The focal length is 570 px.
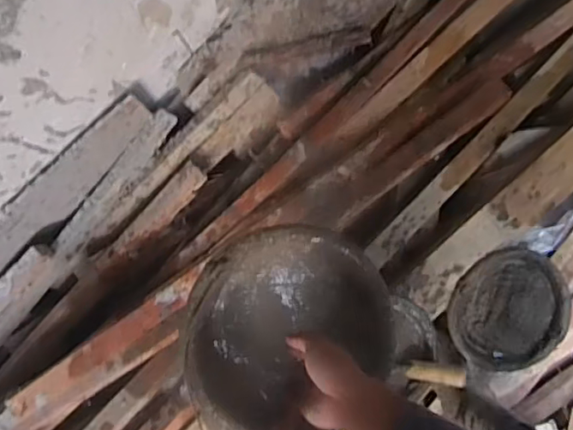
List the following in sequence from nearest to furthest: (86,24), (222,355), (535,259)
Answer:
(222,355) → (86,24) → (535,259)

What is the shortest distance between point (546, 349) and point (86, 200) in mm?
1053

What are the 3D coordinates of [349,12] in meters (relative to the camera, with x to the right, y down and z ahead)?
(0.140, -0.448, 1.294)

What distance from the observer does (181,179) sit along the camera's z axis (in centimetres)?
125.2

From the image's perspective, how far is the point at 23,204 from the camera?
3.742 feet

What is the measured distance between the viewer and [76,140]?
1126 millimetres

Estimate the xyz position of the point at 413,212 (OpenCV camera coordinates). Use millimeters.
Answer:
(278, -3, 1250)

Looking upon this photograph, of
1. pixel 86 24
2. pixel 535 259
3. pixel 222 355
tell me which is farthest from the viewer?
pixel 535 259

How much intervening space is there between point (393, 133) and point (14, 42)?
0.732 metres

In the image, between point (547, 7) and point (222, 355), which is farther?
point (547, 7)

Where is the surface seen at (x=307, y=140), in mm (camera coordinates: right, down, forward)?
(43, -155, 1216)

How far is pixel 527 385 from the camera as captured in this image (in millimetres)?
1379

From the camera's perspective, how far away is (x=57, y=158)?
1.119 m

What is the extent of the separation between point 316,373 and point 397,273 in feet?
2.548

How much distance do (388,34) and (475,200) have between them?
44.0cm

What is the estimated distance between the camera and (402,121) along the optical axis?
1.202 metres

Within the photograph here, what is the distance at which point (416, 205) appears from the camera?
4.112 ft

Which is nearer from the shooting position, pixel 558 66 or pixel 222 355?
pixel 222 355

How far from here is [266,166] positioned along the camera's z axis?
1247 mm

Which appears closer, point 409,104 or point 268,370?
point 268,370

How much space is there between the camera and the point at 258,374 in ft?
2.304

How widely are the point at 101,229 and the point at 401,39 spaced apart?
80.9 cm

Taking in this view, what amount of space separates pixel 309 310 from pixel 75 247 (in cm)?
82.7
